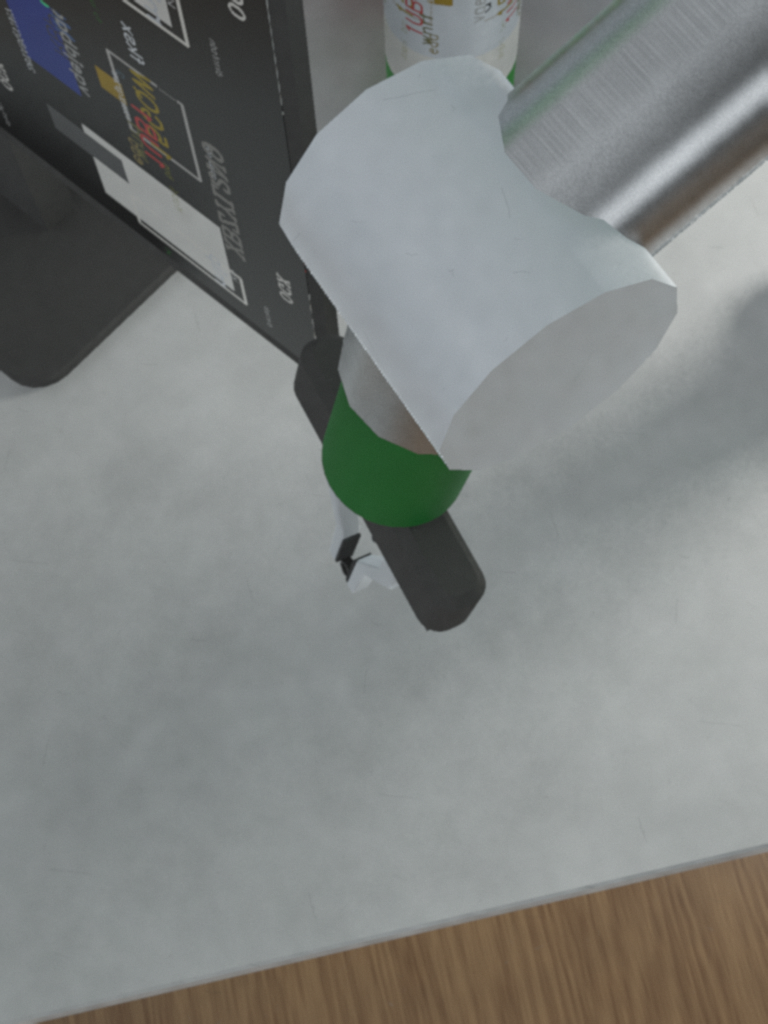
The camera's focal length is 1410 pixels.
[INFO] camera range gap pixel x=35, y=301 over pixel x=181, y=211: 0.219 m
[INFO] pixel x=128, y=245 observed depth: 0.925 m
[INFO] est. distance pixel x=172, y=271 to pixel x=181, y=211: 0.233 m
